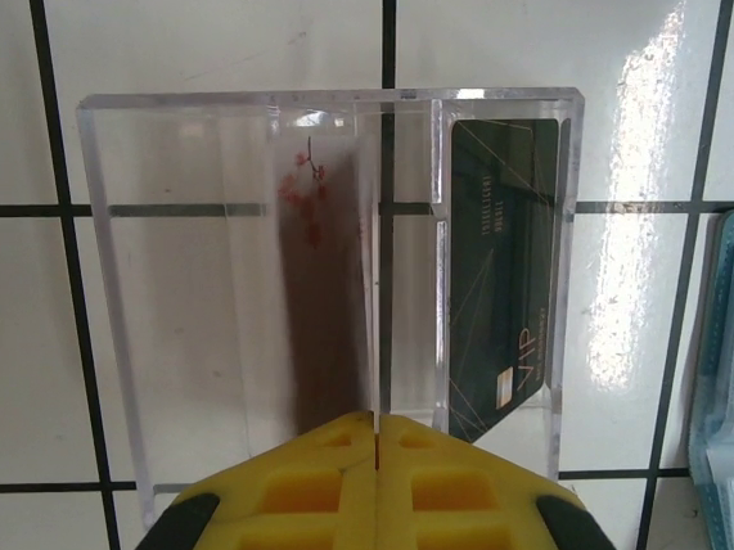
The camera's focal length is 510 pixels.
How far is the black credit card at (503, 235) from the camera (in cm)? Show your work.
Actual size: about 8.4 cm
Edge pixels: (502, 419), (505, 121)
Size in pixels = sqrt((505 - 502)^2 + (419 - 121)^2) = 298 px
Distance from the camera = focal length * actual size / size in pixels = 510 * 8.4 / 298 = 14.4 cm
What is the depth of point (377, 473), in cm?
6.9
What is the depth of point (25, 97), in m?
0.15
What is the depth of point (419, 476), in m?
0.07
